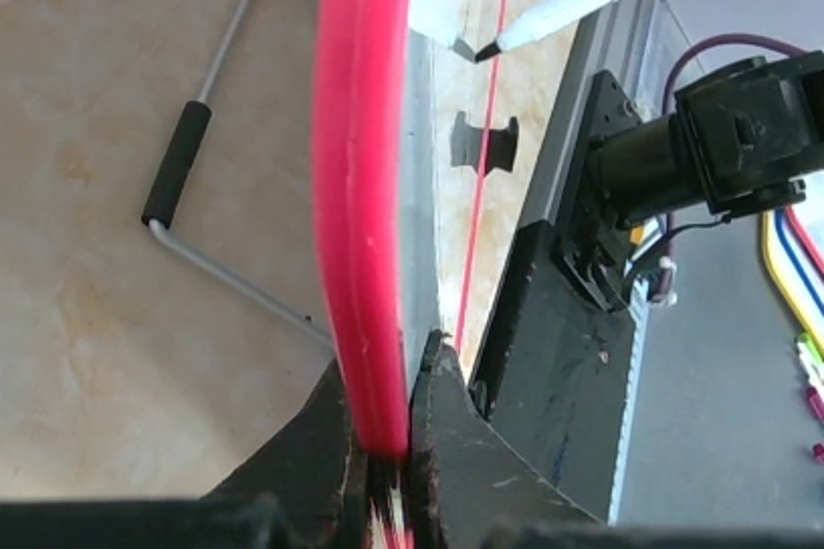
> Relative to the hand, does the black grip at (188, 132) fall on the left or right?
left
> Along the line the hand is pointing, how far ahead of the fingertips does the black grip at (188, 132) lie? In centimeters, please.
14.4
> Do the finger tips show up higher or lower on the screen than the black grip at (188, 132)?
lower
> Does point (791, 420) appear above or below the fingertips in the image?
below
